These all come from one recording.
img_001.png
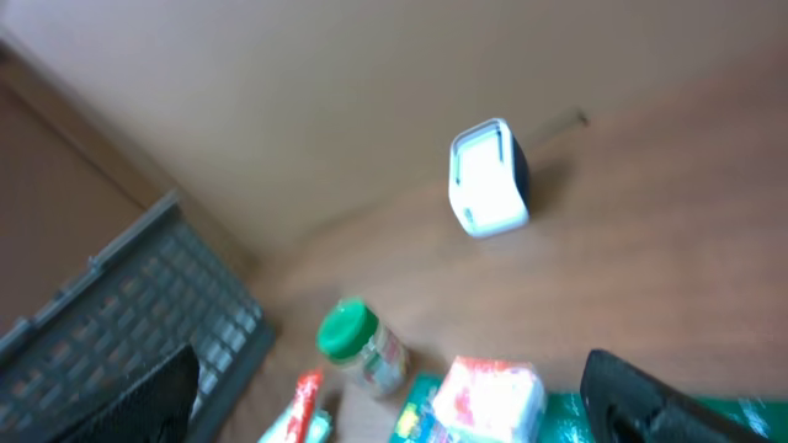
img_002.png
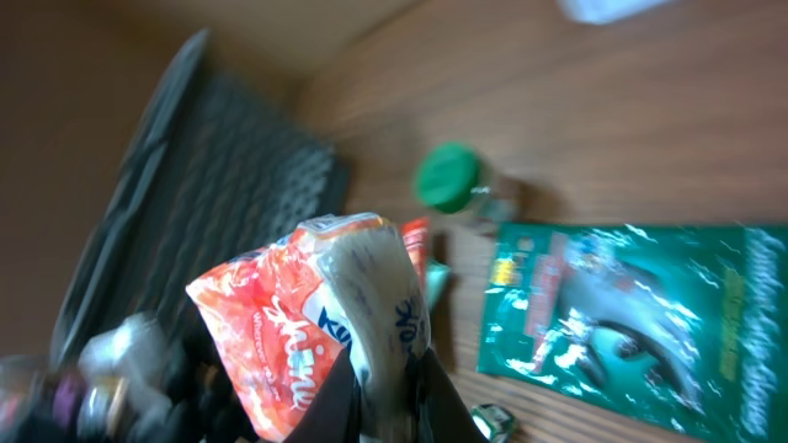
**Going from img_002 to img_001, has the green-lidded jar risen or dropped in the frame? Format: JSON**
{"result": "dropped"}

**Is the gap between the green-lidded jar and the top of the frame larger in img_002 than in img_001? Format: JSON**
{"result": "no"}

